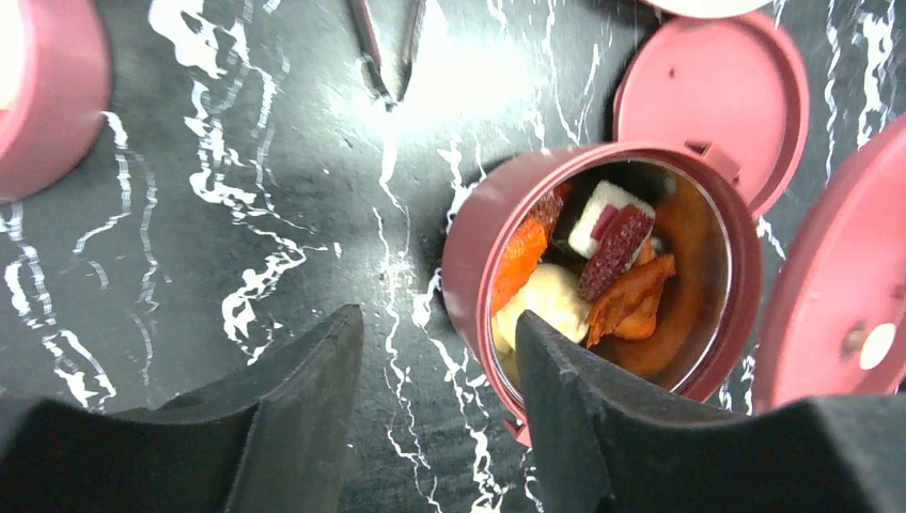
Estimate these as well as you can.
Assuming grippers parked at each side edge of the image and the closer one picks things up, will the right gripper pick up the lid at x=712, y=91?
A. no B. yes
B. yes
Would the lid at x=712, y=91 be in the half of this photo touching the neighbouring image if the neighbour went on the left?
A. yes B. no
B. no
